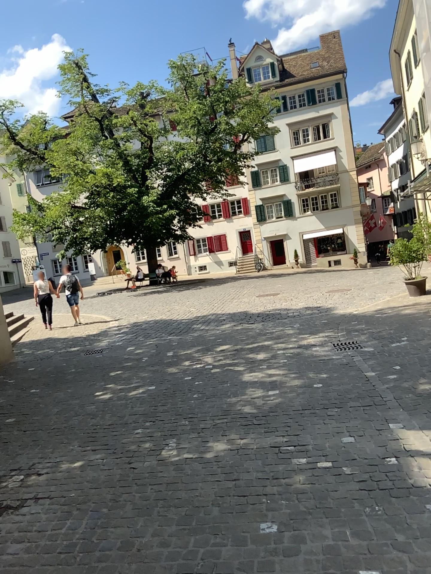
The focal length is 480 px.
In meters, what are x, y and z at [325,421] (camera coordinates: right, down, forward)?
(0.91, 1.14, 4.01)

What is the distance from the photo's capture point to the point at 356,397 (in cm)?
452

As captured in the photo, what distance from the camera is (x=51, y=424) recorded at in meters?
4.76

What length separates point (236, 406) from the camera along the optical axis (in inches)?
185

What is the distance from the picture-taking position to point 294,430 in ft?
12.8

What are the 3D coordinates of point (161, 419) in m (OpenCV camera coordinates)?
(-0.52, 1.28, 4.55)

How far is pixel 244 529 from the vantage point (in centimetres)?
259

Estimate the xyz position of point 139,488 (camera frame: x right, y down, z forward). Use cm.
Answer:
(-51, 136, 318)

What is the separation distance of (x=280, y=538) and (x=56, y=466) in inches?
79.4

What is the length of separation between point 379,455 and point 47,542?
7.10 feet

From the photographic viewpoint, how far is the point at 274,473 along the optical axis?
3186 mm

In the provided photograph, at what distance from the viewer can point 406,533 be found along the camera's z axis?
7.82ft

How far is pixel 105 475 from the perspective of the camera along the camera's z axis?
346 centimetres

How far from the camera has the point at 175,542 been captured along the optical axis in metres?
2.55
